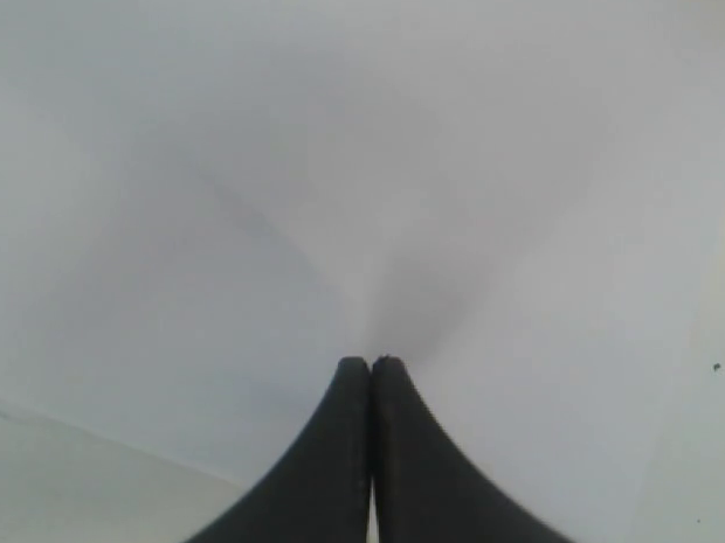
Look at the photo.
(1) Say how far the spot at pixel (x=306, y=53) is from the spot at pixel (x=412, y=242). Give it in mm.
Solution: 50
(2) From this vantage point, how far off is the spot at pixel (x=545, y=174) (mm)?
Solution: 157
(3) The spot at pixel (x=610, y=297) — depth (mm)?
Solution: 166
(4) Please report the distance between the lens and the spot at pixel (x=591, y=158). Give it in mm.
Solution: 163
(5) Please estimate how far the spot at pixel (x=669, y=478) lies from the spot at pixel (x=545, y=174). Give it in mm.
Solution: 97
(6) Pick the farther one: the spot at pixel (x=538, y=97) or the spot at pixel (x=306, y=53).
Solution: spot at pixel (x=538, y=97)
